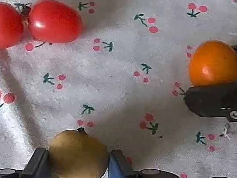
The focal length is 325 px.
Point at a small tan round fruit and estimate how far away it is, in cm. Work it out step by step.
Pixel: (77, 158)
Opposite edges: (50, 140), (103, 175)
Size in the image = sqrt((103 - 50)^2 + (175 - 140)^2) = 64 px
True size: about 2.8 cm
Distance from the camera = focal length * true size / size in the image = 325 * 2.8 / 64 = 14.2 cm
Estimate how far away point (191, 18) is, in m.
0.22
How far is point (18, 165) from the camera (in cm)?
16.6
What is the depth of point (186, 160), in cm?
17.1
